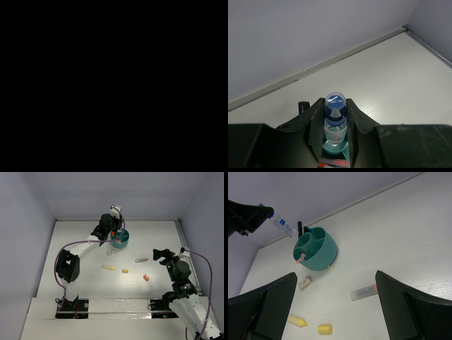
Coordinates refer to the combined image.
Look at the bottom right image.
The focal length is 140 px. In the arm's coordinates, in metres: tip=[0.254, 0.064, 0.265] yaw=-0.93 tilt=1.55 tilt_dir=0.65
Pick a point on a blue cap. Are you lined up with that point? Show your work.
Blue cap: pixel (271, 215)
Where the gripper would land if lowered straight down: (394, 322)
Gap right in the picture ~ -0.200 m
Gap up in the picture ~ 0.238 m
Picture right, in the arm's axes = (cos(yaw), sin(yaw)) = (cos(-0.93), sin(-0.93)) = (0.598, -0.802)
Picture up, in the arm's axes = (-sin(yaw), cos(yaw)) = (0.802, 0.598)
Move = gap right * picture right + gap up * picture up = -0.200 * (0.598, -0.802) + 0.238 * (0.802, 0.598) = (0.071, 0.303) m
Target = tip + move = (0.254, 0.064) + (0.071, 0.303) = (0.325, 0.367) m
Length of the move = sqrt(0.071**2 + 0.303**2) = 0.311 m
Lined up (within 0.02 m)? 0.311 >= 0.02, so no
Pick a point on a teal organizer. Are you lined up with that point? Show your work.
Teal organizer: pixel (320, 257)
Where the gripper would land if lowered straight down: (394, 322)
Gap right in the picture ~ -0.168 m
Gap up in the picture ~ 0.201 m
Picture right, in the arm's axes = (cos(yaw), sin(yaw)) = (cos(-0.93), sin(-0.93)) = (0.598, -0.802)
Picture up, in the arm's axes = (-sin(yaw), cos(yaw)) = (0.802, 0.598)
Move = gap right * picture right + gap up * picture up = -0.168 * (0.598, -0.802) + 0.201 * (0.802, 0.598) = (0.061, 0.255) m
Target = tip + move = (0.254, 0.064) + (0.061, 0.255) = (0.315, 0.319) m
Length of the move = sqrt(0.061**2 + 0.255**2) = 0.262 m
Lined up (within 0.02 m)? 0.262 >= 0.02, so no
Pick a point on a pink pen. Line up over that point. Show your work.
Pink pen: pixel (300, 258)
Where the gripper would land if lowered straight down: (394, 322)
Gap right in the picture ~ -0.221 m
Gap up in the picture ~ 0.194 m
Picture right, in the arm's axes = (cos(yaw), sin(yaw)) = (cos(-0.93), sin(-0.93)) = (0.598, -0.802)
Picture up, in the arm's axes = (-sin(yaw), cos(yaw)) = (0.802, 0.598)
Move = gap right * picture right + gap up * picture up = -0.221 * (0.598, -0.802) + 0.194 * (0.802, 0.598) = (0.023, 0.293) m
Target = tip + move = (0.254, 0.064) + (0.023, 0.293) = (0.277, 0.357) m
Length of the move = sqrt(0.023**2 + 0.293**2) = 0.294 m
Already lined up (within 0.02 m)? 0.294 >= 0.02, so no
